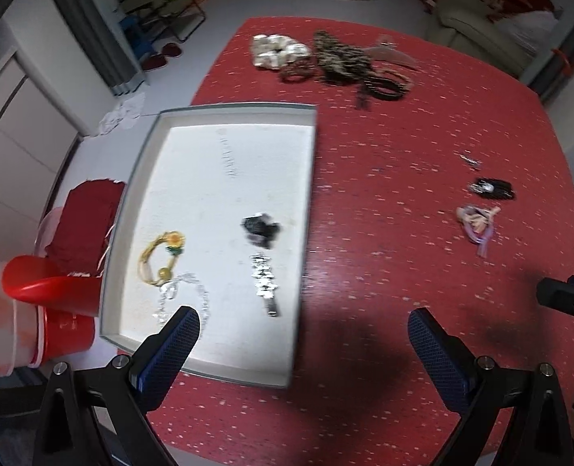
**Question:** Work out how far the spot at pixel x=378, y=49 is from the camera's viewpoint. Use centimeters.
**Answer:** It's about 31.0 cm away.

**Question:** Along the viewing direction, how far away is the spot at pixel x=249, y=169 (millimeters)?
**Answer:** 273 mm, roughly.

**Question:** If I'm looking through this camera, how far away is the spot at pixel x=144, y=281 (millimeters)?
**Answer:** I'd estimate 244 mm.

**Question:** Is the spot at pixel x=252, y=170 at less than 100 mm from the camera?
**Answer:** no

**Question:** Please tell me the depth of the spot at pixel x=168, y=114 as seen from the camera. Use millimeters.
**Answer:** Around 281 mm.

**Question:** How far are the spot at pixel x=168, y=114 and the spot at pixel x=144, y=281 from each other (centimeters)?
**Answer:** Straight line: 21.4 cm.

